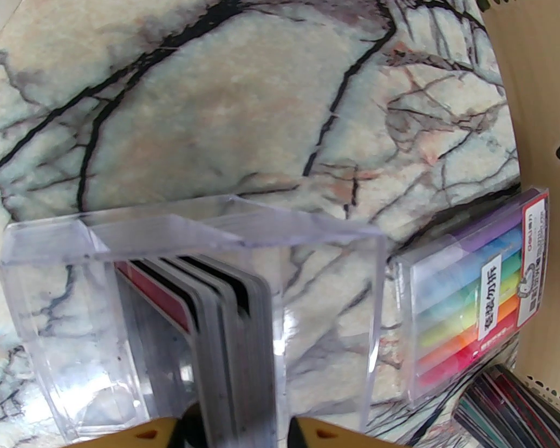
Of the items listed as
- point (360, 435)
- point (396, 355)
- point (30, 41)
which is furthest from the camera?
point (396, 355)

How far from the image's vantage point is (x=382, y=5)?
5.65 inches

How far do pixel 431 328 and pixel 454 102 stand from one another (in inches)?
4.63

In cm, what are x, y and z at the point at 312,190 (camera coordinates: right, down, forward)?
(1.3, -1.3, 14.9)

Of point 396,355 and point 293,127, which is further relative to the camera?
point 396,355

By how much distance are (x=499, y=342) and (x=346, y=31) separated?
20.9 centimetres

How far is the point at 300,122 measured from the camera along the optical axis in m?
0.14

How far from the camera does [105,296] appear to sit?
12.8cm

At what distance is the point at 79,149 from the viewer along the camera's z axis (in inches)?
4.54

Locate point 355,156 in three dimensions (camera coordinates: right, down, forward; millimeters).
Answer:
(33, -29, 152)

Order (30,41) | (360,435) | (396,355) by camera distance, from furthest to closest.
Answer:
(396,355), (30,41), (360,435)

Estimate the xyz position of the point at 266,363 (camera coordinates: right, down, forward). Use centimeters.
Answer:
(-0.3, 3.4, 8.6)

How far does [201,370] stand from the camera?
0.08 meters

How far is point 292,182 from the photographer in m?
0.14

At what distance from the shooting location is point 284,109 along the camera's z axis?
13.8 cm

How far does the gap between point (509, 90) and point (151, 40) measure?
262mm

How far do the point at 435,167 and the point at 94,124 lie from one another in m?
0.15

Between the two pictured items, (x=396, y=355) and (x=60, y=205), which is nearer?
(x=60, y=205)

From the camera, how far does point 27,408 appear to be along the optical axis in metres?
0.12

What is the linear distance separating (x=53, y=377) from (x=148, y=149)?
0.11m

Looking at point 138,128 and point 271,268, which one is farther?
point 271,268

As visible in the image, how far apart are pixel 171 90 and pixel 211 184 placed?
3.8 centimetres

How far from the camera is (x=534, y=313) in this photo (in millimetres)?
212
